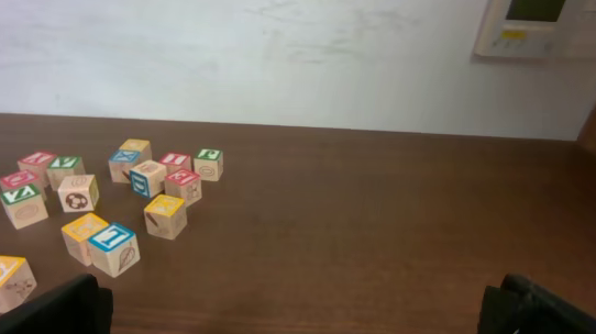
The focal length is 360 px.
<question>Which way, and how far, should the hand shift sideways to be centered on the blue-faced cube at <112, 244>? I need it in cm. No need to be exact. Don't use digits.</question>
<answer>Left: fourteen centimetres.</answer>
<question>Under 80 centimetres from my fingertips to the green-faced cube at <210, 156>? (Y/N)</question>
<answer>Y.</answer>
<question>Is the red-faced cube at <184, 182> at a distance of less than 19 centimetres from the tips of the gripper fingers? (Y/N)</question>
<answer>N.</answer>
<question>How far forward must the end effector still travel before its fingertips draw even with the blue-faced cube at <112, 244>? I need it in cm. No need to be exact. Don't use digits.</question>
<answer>Eighteen centimetres.</answer>
